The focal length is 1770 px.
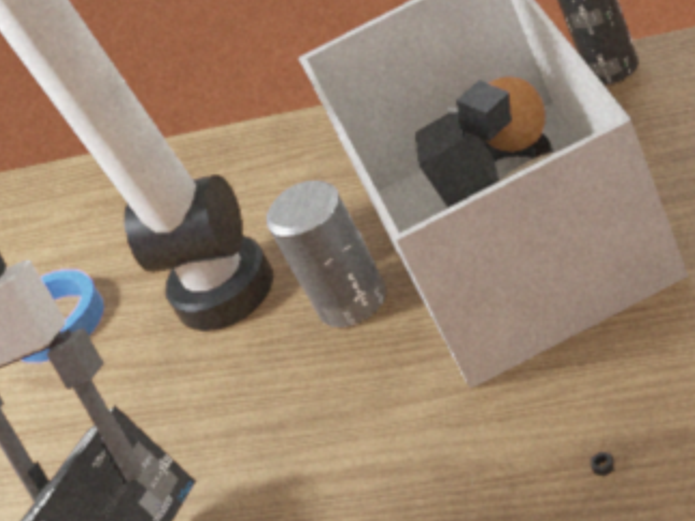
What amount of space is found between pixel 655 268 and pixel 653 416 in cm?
13.8

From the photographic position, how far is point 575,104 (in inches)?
60.26

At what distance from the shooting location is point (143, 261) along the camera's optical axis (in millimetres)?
1581

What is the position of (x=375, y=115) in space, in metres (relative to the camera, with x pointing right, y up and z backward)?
(0.026, 0.133, -1.621)

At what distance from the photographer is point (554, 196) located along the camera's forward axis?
1.35 m

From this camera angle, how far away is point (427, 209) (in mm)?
1622

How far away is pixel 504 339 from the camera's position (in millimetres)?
1418

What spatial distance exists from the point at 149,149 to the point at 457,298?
305 millimetres

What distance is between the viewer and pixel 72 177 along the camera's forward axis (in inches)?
74.80

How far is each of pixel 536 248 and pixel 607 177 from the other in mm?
79

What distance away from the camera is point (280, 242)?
4.902 feet

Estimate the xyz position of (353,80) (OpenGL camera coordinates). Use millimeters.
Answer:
(6, 162, -1595)

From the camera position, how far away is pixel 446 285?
137.2cm
